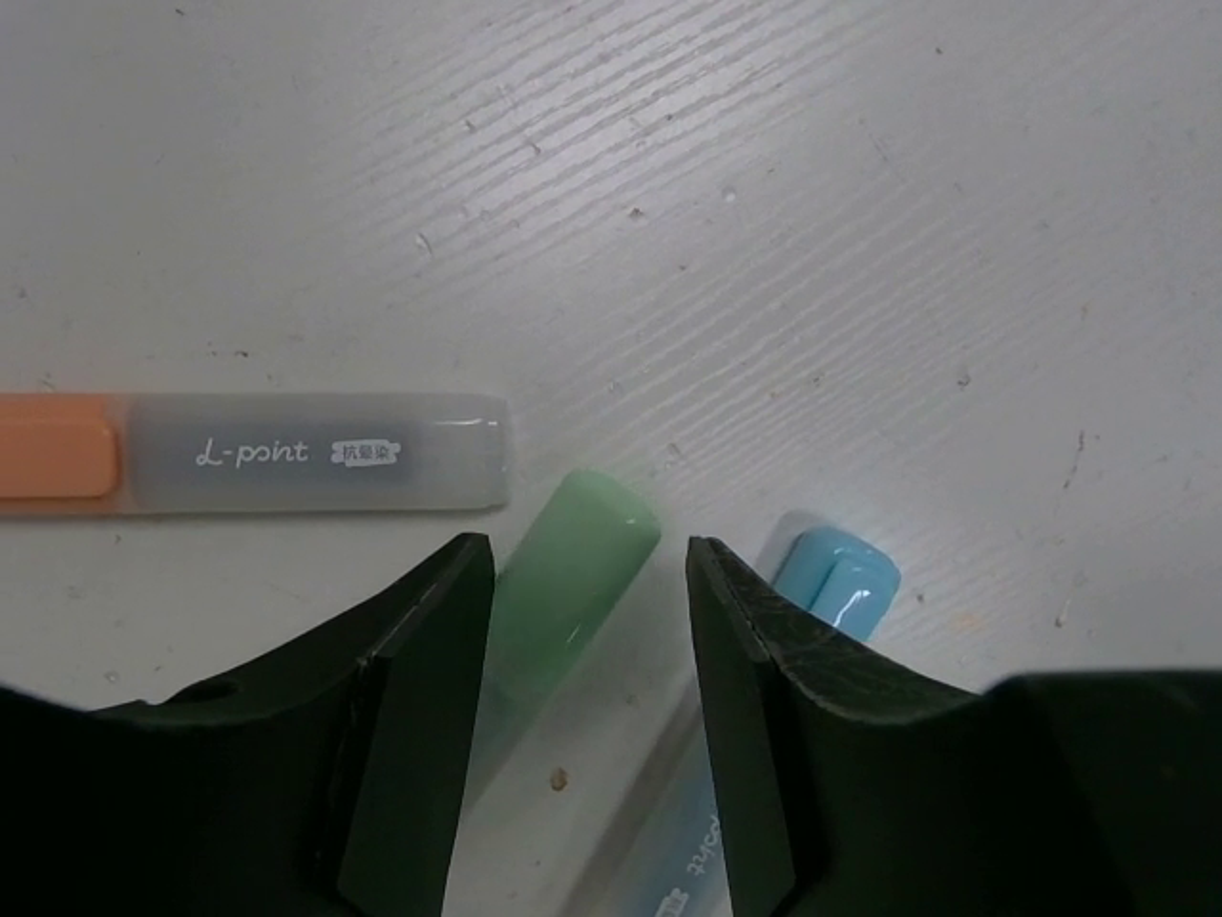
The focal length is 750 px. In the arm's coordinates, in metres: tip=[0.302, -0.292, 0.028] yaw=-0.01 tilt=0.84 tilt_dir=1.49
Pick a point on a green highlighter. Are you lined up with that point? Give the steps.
Green highlighter: pixel (573, 574)
Where the gripper would land if lowered vertically: (586, 548)
Gap right in the image ≈ -0.003 m
Gap up in the image ≈ -0.005 m
Image right, in the arm's axes = (cos(yaw), sin(yaw)) = (cos(-0.01), sin(-0.01)) = (1.000, -0.010)
Image up, in the arm's axes = (-sin(yaw), cos(yaw)) = (0.010, 1.000)
Move = gap right × image right + gap up × image up = -0.003 × (1.000, -0.010) + (-0.005) × (0.010, 1.000) = (-0.003, -0.005) m
Target = tip + move = (0.302, -0.292) + (-0.003, -0.005) = (0.299, -0.297) m
Length of the move = √((-0.003)² + (-0.005)²) = 0.006 m
Lined up (within 0.02 m)? 0.006 < 0.02, so yes
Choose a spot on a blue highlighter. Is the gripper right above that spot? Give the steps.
Blue highlighter: pixel (833, 581)
Where the gripper would land if lowered vertically: (586, 548)
Gap right in the image ≈ 0.051 m
Gap up in the image ≈ -0.007 m
Image right, in the arm's axes = (cos(yaw), sin(yaw)) = (cos(-0.01), sin(-0.01)) = (1.000, -0.010)
Image up, in the arm's axes = (-sin(yaw), cos(yaw)) = (0.010, 1.000)
Move = gap right × image right + gap up × image up = 0.051 × (1.000, -0.010) + (-0.007) × (0.010, 1.000) = (0.051, -0.008) m
Target = tip + move = (0.302, -0.292) + (0.051, -0.008) = (0.353, -0.300) m
Length of the move = √(0.051² + (-0.008)²) = 0.052 m
Lined up (within 0.02 m)? 0.052 ≥ 0.02, so no
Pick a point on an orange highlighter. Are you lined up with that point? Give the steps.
Orange highlighter: pixel (62, 459)
Where the gripper would land if lowered vertically: (586, 548)
Gap right in the image ≈ -0.098 m
Gap up in the image ≈ 0.019 m
Image right, in the arm's axes = (cos(yaw), sin(yaw)) = (cos(-0.01), sin(-0.01)) = (1.000, -0.010)
Image up, in the arm's axes = (-sin(yaw), cos(yaw)) = (0.010, 1.000)
Move = gap right × image right + gap up × image up = -0.098 × (1.000, -0.010) + 0.019 × (0.010, 1.000) = (-0.098, 0.020) m
Target = tip + move = (0.302, -0.292) + (-0.098, 0.020) = (0.204, -0.272) m
Length of the move = √((-0.098)² + 0.020²) = 0.100 m
Lined up (within 0.02 m)? 0.100 ≥ 0.02, so no
